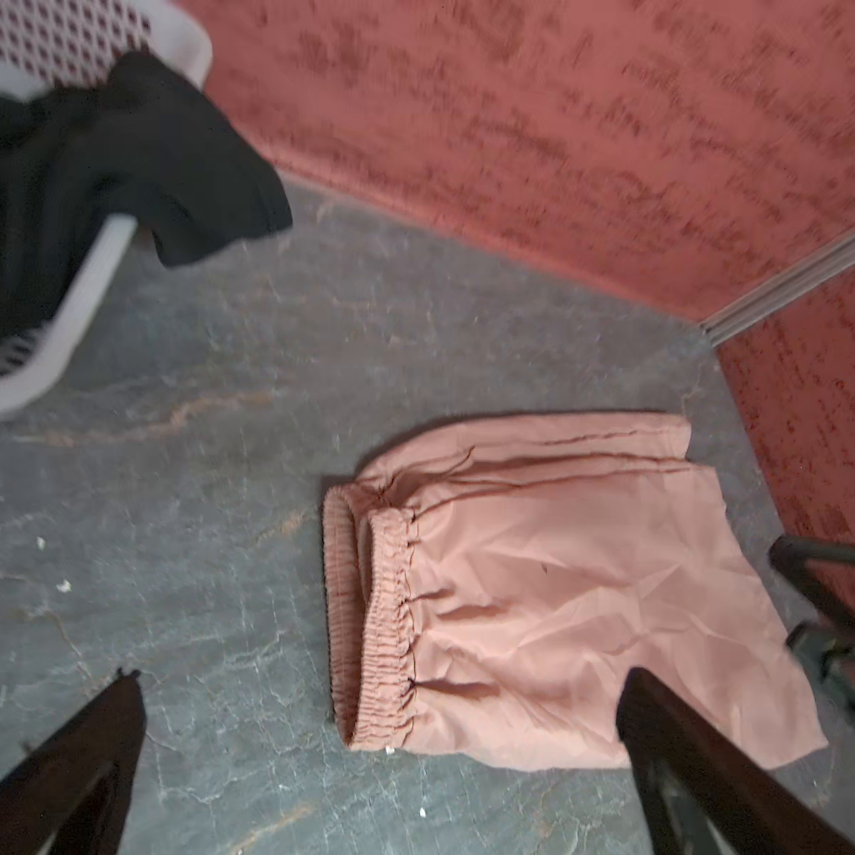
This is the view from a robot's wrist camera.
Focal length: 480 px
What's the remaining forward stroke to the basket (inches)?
5.9 in

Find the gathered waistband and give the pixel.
(369, 608)

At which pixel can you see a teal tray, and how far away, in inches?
No teal tray in view, so I can't say.

